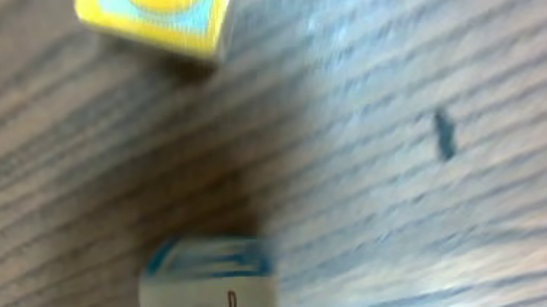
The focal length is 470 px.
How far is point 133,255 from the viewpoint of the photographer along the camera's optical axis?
0.422 feet

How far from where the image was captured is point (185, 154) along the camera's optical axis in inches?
4.95

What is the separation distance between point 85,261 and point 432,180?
0.322ft

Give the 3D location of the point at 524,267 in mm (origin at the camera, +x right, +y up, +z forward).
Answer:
(67, -31, 133)

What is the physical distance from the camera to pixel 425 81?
0.126 meters

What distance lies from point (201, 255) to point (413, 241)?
5.8cm

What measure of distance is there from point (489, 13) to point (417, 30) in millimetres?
17

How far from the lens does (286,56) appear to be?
12.4 cm

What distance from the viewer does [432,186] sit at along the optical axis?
129 millimetres

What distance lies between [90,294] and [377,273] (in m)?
0.082

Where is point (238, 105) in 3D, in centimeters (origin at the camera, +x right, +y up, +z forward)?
(-0.9, 1.2, 12.5)

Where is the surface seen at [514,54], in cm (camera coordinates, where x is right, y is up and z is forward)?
(5.9, 2.4, 12.6)

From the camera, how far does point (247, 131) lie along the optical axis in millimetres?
126

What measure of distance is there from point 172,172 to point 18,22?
5.7cm

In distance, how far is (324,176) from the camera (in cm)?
12.8

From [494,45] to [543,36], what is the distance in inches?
0.45

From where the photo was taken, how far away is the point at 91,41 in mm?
121

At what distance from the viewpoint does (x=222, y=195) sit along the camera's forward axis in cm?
12.8
